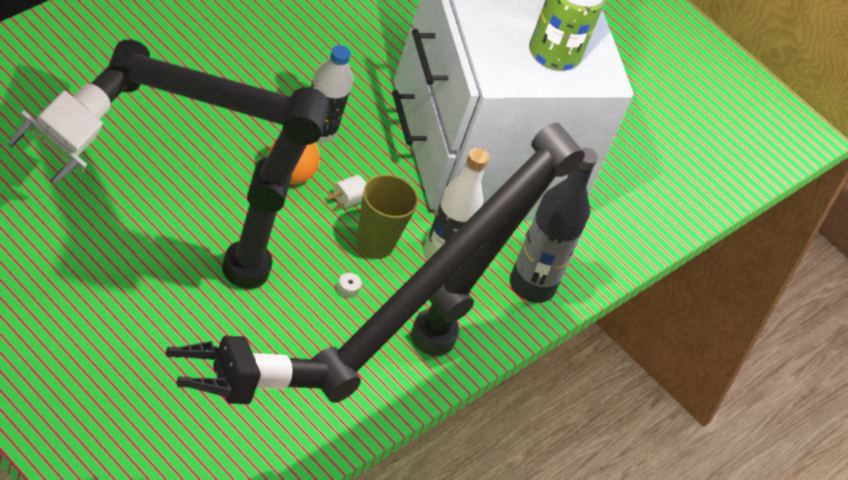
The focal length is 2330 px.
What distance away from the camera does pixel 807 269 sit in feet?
16.178

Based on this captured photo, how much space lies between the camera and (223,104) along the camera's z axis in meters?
3.320

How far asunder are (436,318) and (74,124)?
600 millimetres

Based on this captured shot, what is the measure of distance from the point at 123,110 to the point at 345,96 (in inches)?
13.69

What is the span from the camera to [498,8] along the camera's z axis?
3559 millimetres

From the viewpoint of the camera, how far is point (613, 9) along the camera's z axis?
13.314 feet

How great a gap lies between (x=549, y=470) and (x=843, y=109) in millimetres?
937

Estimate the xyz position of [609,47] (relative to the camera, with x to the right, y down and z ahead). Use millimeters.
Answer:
(283, -294, 3561)

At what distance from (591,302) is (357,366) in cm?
57.3

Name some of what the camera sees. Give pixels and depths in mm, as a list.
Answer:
- charger (348,192): 3591 mm

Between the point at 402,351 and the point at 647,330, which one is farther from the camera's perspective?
the point at 647,330

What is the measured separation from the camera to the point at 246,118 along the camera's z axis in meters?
3.687

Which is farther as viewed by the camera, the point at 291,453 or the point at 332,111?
the point at 332,111

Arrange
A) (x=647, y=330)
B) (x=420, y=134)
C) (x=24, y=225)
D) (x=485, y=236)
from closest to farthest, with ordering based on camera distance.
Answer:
(x=485, y=236), (x=24, y=225), (x=420, y=134), (x=647, y=330)

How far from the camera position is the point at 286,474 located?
3268mm

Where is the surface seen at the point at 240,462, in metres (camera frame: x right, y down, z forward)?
(-0.257, 0.311, 3.262)

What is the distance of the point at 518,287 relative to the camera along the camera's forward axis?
3.572m

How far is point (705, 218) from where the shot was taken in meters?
3.784
